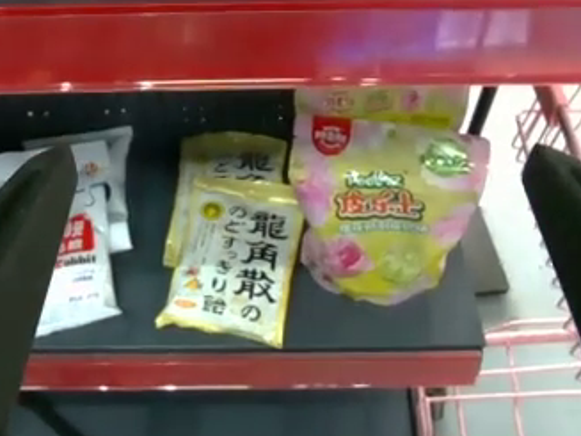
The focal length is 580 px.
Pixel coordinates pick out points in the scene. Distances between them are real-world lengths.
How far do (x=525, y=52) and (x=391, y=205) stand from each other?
0.271 m

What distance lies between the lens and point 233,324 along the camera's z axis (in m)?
0.595

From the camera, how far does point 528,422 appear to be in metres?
1.013

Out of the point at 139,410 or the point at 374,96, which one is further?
the point at 139,410

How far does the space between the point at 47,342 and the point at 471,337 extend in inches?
17.21

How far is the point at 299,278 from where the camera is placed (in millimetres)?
644

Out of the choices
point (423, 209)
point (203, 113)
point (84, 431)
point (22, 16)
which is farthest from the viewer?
point (84, 431)

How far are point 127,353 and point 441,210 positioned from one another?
341 millimetres

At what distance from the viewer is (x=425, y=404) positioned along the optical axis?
0.945 meters

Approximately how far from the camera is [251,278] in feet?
2.027

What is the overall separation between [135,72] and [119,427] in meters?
0.800

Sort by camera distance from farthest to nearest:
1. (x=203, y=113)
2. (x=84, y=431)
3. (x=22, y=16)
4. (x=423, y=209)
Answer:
(x=84, y=431) → (x=203, y=113) → (x=423, y=209) → (x=22, y=16)

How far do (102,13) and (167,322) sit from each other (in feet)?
1.326

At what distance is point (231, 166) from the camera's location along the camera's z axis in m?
0.708

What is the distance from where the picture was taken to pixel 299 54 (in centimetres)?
27.2

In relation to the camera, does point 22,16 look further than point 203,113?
No

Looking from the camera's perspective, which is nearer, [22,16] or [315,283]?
[22,16]

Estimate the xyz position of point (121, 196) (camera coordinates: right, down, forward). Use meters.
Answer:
(-0.201, -0.025, 0.679)

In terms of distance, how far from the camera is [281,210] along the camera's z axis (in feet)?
2.188

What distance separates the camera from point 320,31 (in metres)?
0.267

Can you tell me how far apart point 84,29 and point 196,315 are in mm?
385

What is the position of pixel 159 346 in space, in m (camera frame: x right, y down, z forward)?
(-0.136, 0.131, 0.596)

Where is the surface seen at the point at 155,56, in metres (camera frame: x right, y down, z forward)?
(-0.064, -0.077, 0.268)
